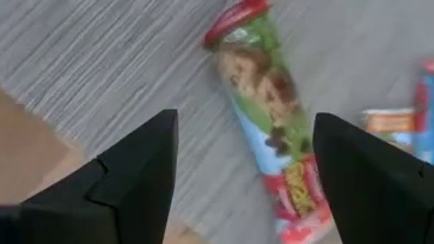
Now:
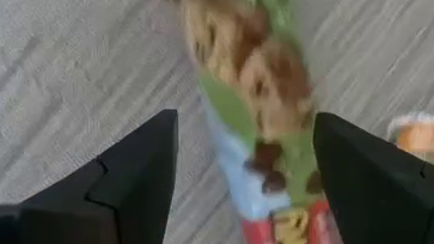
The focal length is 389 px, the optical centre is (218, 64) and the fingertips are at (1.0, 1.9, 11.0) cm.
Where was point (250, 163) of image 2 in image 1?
[268, 140]
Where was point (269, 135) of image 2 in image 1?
[277, 123]
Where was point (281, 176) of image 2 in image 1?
[286, 145]
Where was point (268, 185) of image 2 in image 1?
[280, 153]
